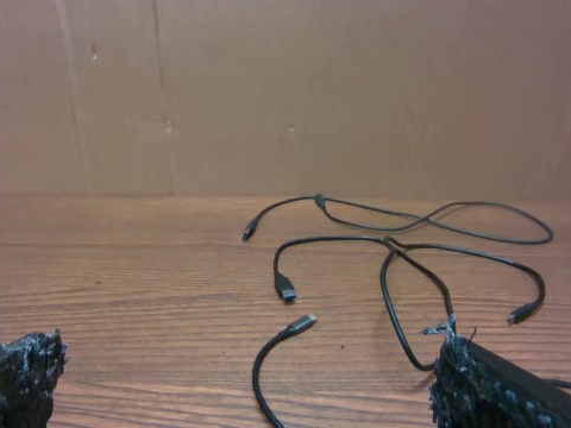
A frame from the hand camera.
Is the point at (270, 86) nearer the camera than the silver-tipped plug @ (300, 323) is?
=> no
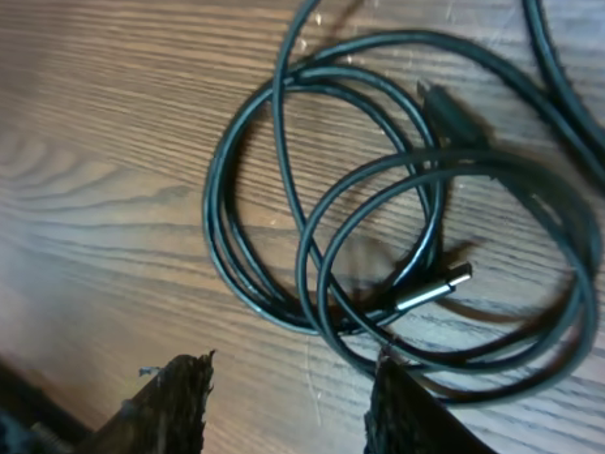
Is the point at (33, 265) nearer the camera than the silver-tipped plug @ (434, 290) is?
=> no
